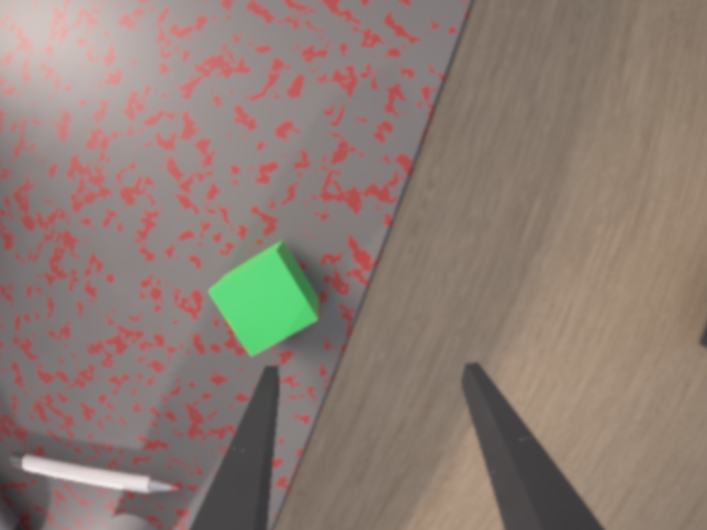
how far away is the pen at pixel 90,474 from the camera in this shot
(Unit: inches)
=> Roughly 6.3 in
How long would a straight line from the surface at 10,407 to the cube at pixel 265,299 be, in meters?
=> Roughly 0.153 m
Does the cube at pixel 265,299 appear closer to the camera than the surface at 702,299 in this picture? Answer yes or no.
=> Yes
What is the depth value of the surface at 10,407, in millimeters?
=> Roughly 158 mm
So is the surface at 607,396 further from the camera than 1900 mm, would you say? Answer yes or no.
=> No
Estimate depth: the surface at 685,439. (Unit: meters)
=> Roughly 0.984 m
